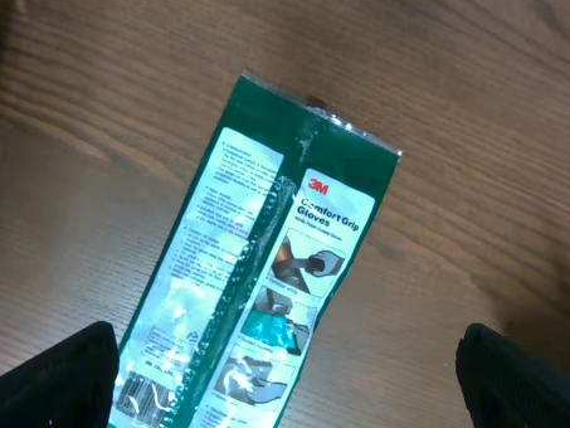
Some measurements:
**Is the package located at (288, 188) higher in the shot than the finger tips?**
yes

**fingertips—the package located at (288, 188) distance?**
216 mm

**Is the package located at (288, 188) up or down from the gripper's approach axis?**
down

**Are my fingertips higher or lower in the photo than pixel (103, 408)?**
higher

